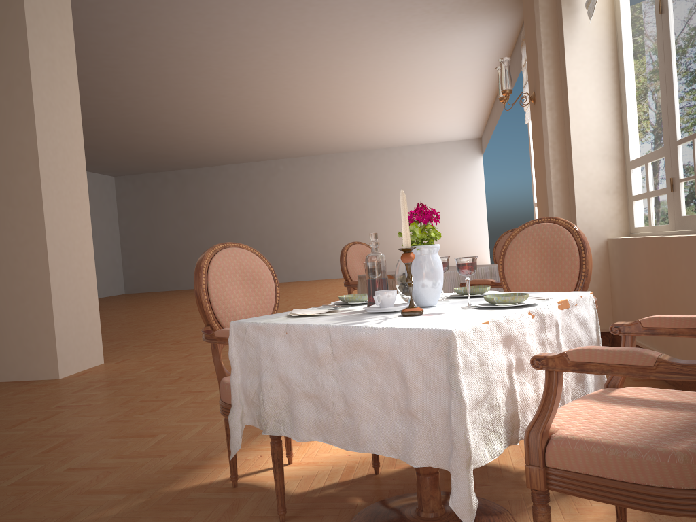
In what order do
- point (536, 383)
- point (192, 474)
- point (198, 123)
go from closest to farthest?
point (536, 383)
point (192, 474)
point (198, 123)

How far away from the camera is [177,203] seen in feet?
66.2

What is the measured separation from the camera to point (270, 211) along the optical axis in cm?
1969

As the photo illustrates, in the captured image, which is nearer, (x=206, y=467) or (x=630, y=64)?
(x=206, y=467)

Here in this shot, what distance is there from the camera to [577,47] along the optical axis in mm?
4258

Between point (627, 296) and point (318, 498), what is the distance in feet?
8.82

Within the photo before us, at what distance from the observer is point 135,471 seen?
2.55 meters

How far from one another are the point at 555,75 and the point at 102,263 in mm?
17735

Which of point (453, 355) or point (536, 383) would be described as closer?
point (453, 355)

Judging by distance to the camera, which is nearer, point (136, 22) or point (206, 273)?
point (206, 273)

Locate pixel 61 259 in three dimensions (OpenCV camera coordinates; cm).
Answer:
(-241, -8, 508)

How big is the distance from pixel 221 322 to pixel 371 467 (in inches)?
32.3

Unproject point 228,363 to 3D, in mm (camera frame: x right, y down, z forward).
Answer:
(-1005, 795, 5047)

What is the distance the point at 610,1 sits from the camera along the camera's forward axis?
4211 millimetres

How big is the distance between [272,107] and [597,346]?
12171 millimetres

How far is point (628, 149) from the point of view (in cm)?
414

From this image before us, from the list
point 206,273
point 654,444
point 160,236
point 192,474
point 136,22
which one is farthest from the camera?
point 160,236

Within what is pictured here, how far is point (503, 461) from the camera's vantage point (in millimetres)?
2329

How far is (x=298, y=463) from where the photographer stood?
248 cm

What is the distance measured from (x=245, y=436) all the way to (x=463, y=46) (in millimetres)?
8438

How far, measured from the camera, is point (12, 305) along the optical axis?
497cm

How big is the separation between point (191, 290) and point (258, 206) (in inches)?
137

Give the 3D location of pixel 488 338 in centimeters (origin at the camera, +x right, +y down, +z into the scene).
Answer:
(31, 16, 135)
